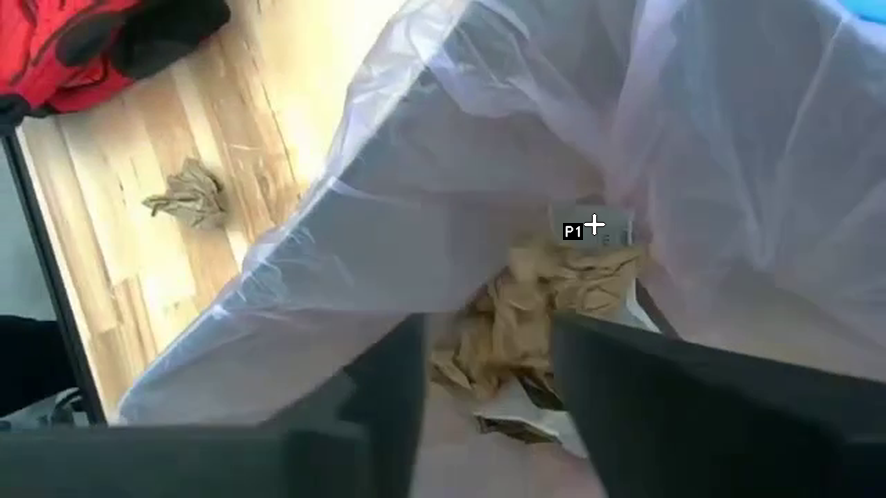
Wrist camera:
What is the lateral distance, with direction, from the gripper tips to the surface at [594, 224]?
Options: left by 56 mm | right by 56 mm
right by 56 mm
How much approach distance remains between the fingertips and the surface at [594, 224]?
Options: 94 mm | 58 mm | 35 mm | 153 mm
94 mm
